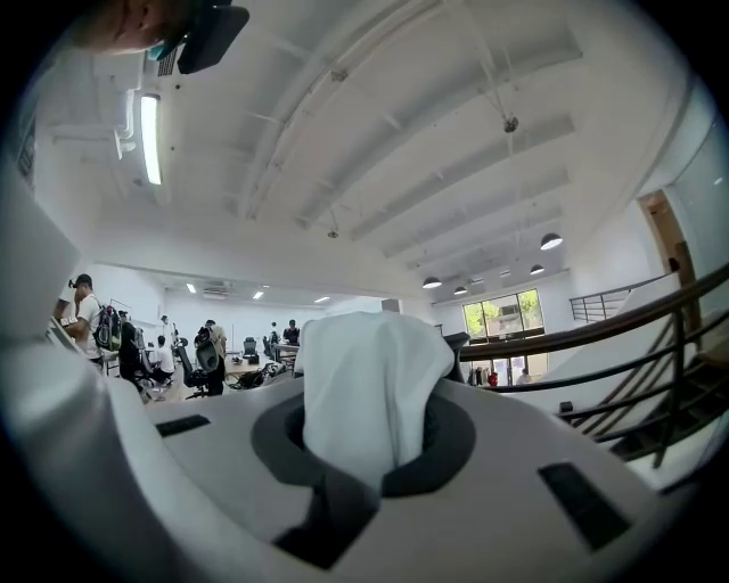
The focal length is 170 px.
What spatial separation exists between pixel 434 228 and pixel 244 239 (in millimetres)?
4941

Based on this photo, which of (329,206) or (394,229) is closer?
(329,206)

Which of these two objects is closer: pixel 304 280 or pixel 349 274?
pixel 304 280

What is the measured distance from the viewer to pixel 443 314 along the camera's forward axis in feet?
24.527

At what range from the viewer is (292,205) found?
3.344 metres

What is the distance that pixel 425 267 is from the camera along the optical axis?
624.5cm

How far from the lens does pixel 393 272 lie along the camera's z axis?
6189 mm

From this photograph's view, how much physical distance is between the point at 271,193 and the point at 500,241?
6.338 metres

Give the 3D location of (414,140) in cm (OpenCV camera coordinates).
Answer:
(78.3, -237.1, 224.3)

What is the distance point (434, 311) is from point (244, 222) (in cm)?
789.2

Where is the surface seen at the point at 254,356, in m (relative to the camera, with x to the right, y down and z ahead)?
(-1.862, 1.184, 2.466)

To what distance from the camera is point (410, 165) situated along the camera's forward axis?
281.5 cm

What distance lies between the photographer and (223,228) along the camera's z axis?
117.94 inches

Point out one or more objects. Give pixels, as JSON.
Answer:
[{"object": "white cloth", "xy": [366, 383]}]

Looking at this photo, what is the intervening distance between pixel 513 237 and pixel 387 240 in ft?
13.266

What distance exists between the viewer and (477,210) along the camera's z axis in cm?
380.0

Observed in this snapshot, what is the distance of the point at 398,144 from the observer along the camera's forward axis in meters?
2.195

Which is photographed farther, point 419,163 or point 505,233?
point 505,233
